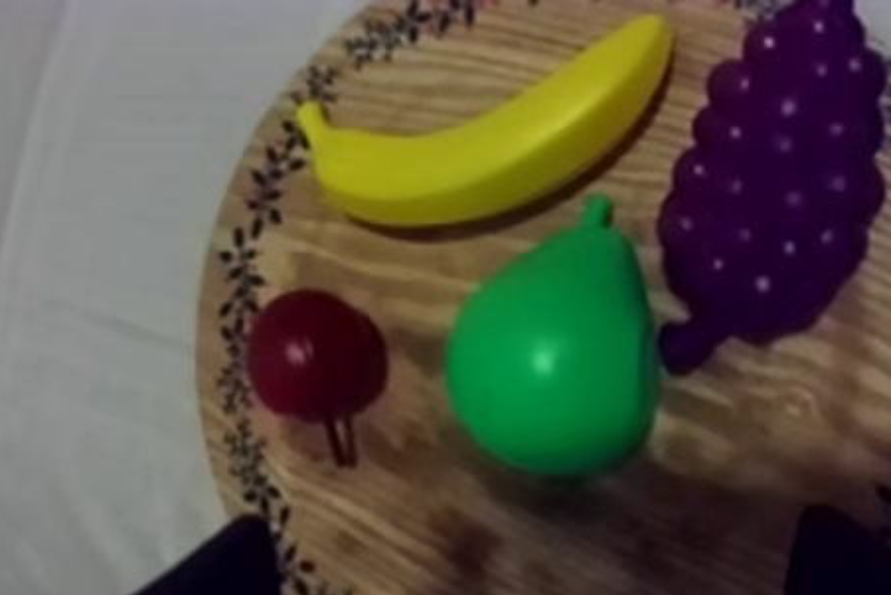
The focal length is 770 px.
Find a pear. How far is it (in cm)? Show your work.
Position in the image: (552, 340)
Opposite edges: (502, 270), (641, 444)
Apparent size = sqrt((641 - 502)**2 + (444 - 270)**2) = 223 px
Actual size ~ 7.0 cm
Depth = focal length * actual size / apparent size = 770 * 7.0 / 223 = 24.2 cm
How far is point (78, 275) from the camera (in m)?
0.386
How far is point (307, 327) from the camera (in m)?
0.276
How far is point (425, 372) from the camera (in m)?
0.307
